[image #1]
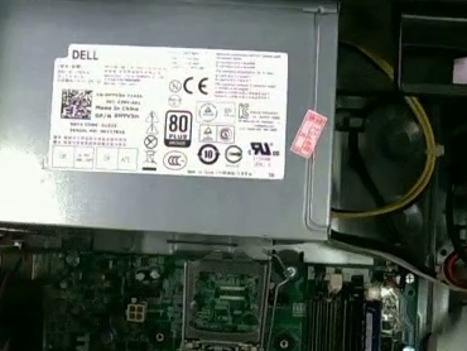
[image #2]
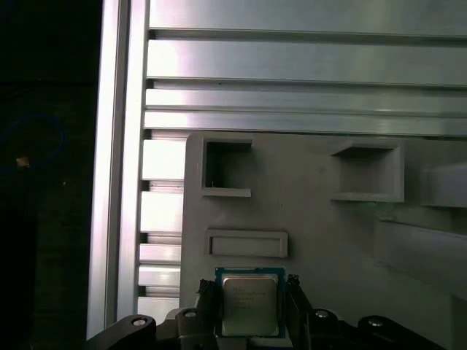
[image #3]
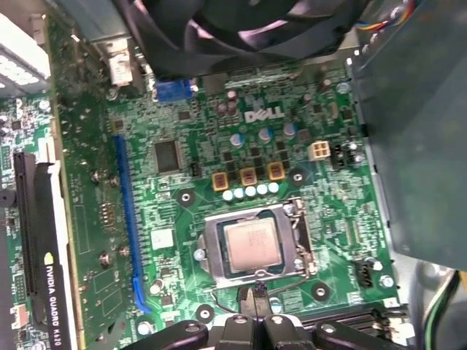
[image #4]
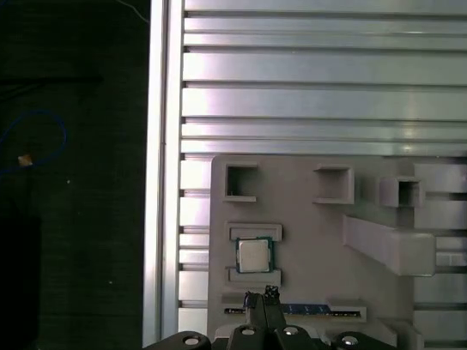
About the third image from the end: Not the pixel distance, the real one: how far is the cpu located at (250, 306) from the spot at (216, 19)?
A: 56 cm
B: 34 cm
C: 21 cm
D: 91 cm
C

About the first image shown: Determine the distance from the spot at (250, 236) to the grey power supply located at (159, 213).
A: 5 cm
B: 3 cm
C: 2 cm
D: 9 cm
B

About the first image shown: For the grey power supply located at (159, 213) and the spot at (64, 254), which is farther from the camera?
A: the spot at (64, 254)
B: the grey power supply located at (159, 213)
A

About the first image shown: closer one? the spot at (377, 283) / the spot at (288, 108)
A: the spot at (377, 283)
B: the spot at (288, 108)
B

